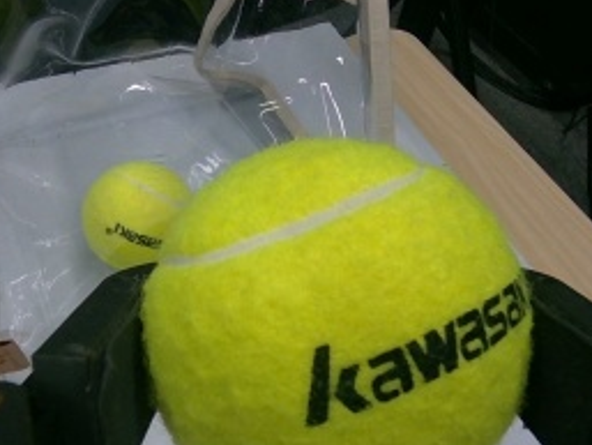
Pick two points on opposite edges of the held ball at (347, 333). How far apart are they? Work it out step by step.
True span ≈ 6.2 cm
Opposite edges: (143, 333), (530, 333)
Span in the image = 530 - 143 = 387 px
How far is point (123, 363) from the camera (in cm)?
7.6
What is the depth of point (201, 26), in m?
0.38
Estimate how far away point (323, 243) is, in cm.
6.9
